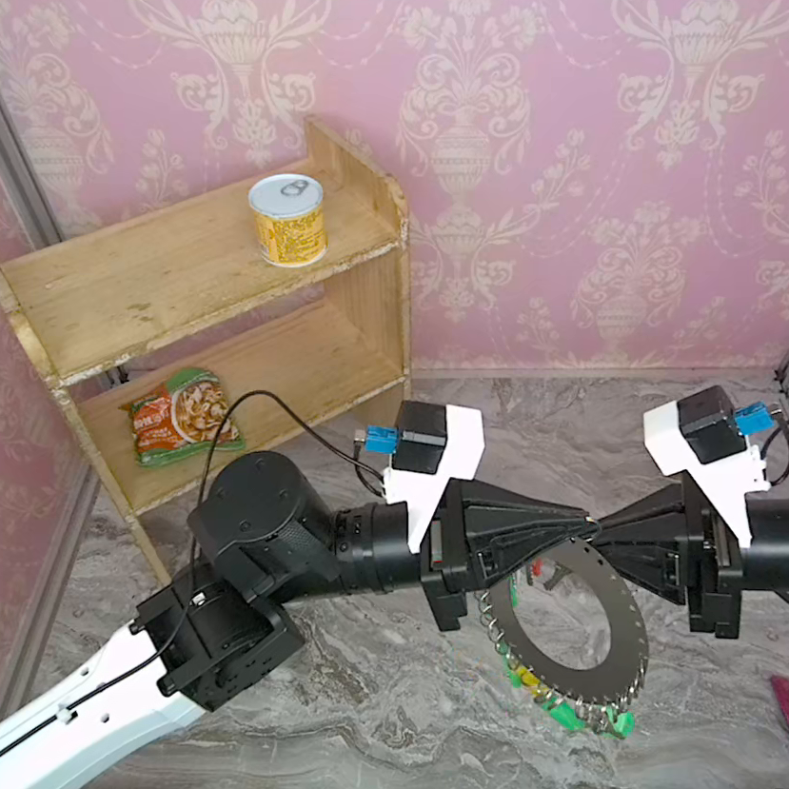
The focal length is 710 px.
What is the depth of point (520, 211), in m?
1.034
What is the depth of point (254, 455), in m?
0.407
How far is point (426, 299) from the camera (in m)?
1.152
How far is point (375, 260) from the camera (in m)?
0.769
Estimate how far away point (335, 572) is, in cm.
44.6
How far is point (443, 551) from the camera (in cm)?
41.3
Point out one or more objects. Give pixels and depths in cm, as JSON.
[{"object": "yellow tin can", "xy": [289, 212], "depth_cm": 70.4}]
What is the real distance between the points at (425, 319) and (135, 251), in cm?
52.5
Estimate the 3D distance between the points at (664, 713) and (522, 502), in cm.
56.3
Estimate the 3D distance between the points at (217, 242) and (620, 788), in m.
0.759
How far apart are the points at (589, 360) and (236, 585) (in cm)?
97.1
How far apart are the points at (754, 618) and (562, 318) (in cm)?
54.6
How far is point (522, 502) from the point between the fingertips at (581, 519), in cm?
4.0
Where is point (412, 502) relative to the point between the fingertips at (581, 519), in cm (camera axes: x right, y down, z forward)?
-10.7, -1.1, 0.2
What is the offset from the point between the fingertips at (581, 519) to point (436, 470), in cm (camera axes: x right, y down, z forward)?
-9.4, -3.3, -5.8
